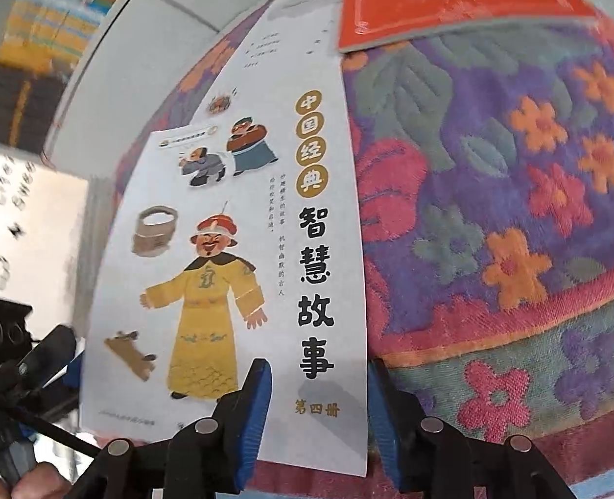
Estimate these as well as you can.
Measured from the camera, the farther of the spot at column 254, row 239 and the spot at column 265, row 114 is the spot at column 265, row 114.
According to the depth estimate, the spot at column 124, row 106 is 47 cm from the camera.
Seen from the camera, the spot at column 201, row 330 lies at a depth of 16 cm.
